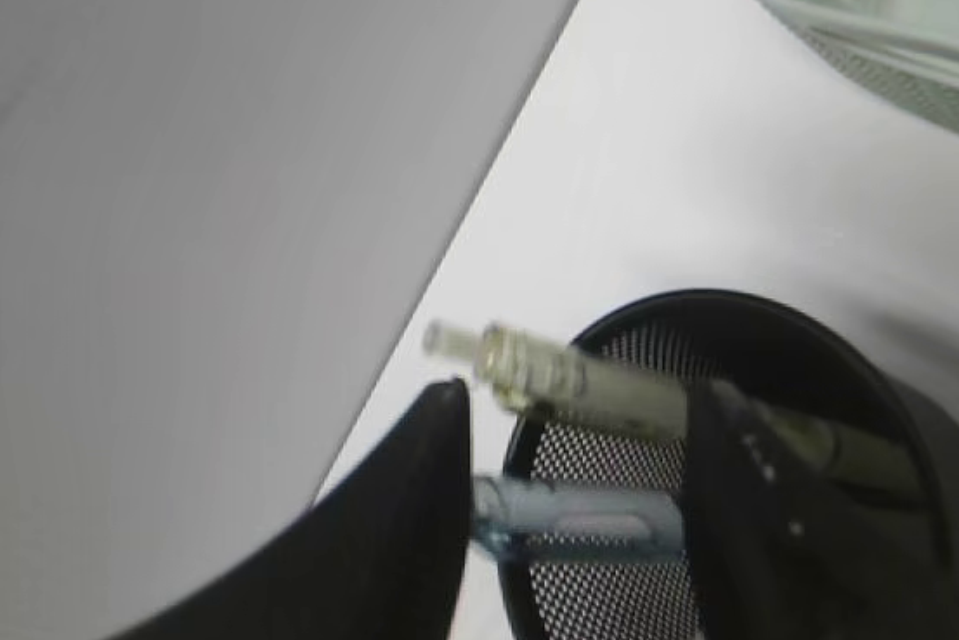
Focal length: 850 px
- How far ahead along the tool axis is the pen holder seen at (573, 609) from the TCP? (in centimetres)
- 2.5 cm
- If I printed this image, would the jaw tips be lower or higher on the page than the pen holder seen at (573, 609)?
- higher
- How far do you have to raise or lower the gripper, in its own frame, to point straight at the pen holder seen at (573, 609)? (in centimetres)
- 5.2 cm down
